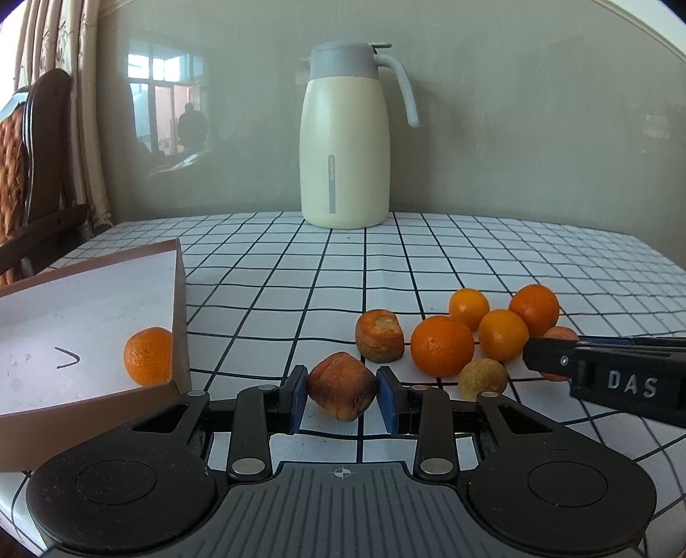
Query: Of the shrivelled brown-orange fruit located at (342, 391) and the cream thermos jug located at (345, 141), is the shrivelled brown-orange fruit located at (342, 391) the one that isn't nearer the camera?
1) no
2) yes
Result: 1) no
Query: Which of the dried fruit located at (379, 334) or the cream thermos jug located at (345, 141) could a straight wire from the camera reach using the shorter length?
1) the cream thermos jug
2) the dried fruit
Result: 2) the dried fruit
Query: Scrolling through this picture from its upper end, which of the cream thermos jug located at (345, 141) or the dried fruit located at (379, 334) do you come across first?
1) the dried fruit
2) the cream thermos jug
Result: 2) the cream thermos jug
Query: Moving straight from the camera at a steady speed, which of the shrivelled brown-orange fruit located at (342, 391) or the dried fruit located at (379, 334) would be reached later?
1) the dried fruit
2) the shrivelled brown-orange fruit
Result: 1) the dried fruit
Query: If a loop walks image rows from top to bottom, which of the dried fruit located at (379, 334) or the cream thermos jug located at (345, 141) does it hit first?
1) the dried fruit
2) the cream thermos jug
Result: 2) the cream thermos jug
